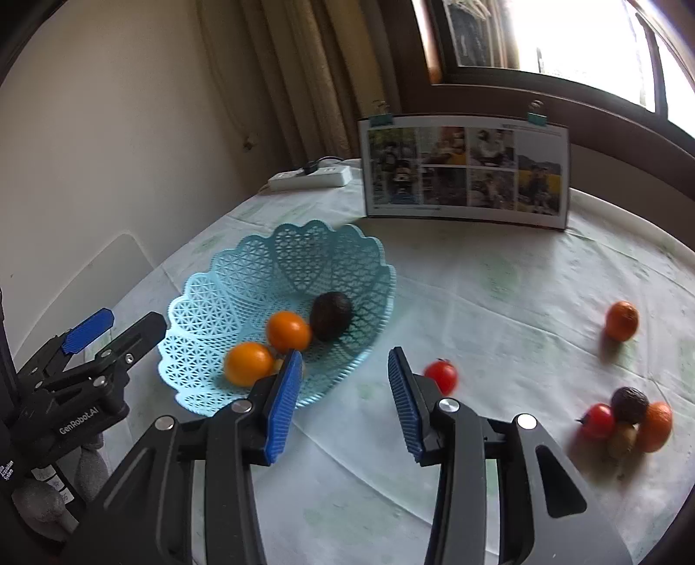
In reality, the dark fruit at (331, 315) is 3.6cm wide.
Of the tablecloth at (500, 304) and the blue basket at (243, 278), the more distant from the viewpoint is the blue basket.
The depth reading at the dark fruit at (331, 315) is 21.2cm.
